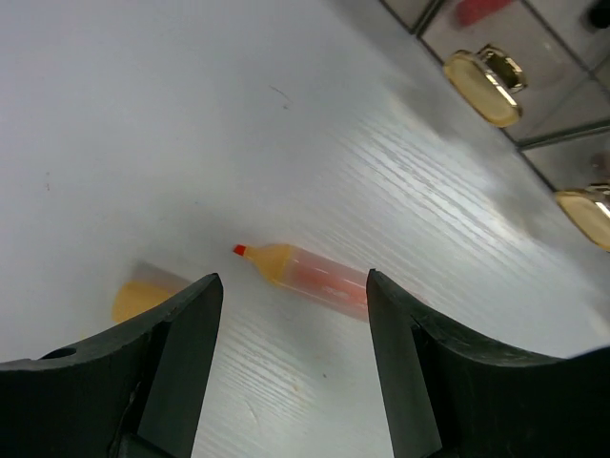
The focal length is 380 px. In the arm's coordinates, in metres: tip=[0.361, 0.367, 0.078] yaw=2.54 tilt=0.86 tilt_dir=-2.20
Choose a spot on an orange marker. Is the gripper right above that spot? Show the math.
Orange marker: pixel (325, 281)
Going straight down, the gripper lands at: (295, 267)
Error right in the image ≈ 0.016 m
Error up in the image ≈ -0.007 m
Image right, in the arm's axes = (cos(yaw), sin(yaw)) = (cos(2.54), sin(2.54)) = (-0.824, 0.566)
Image up, in the arm's axes = (-sin(yaw), cos(yaw)) = (-0.566, -0.824)
Move = error right × image right + error up × image up = 0.016 × (-0.824, 0.566) + (-0.007) × (-0.566, -0.824) = (-0.009, 0.015) m
Goal = tip + move = (0.361, 0.367) + (-0.009, 0.015) = (0.352, 0.382) m
Distance to move = √((-0.009)² + 0.015²) = 0.017 m
Lined up (within 0.02 m)? 0.017 < 0.02, so yes
